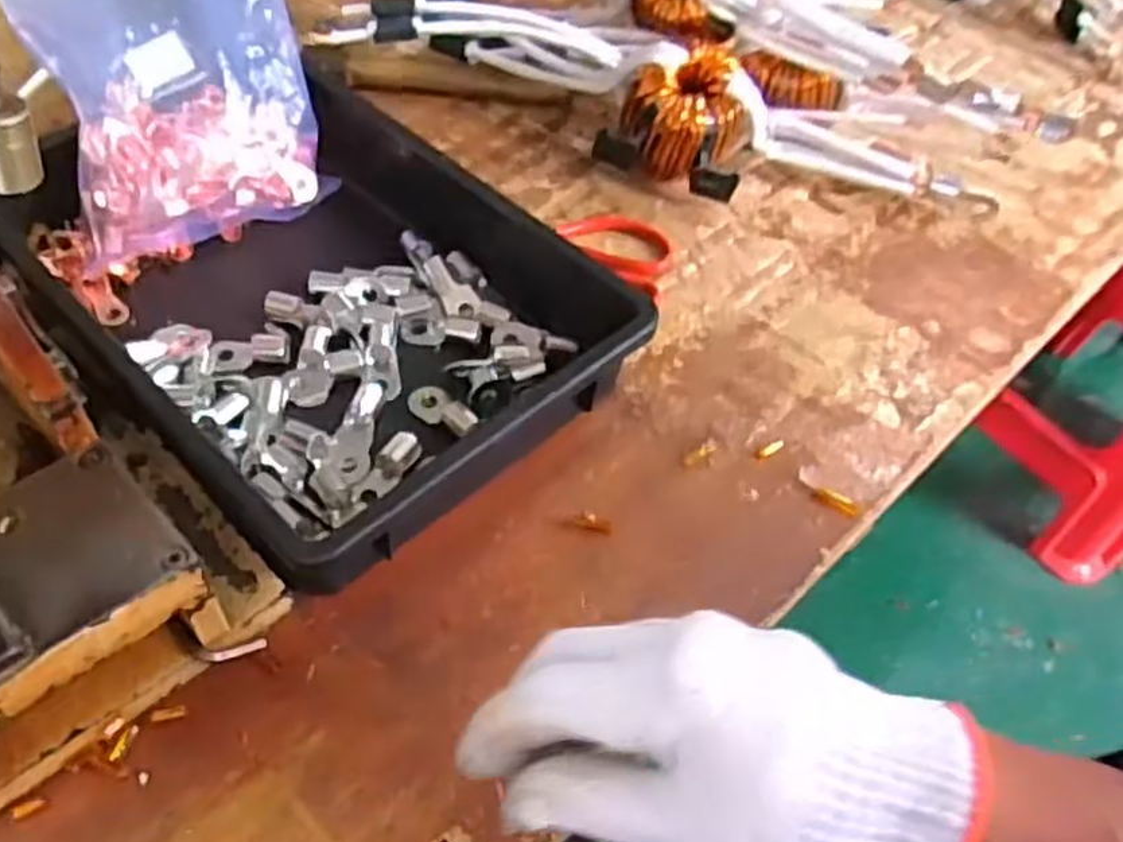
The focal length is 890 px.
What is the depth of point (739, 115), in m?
0.580
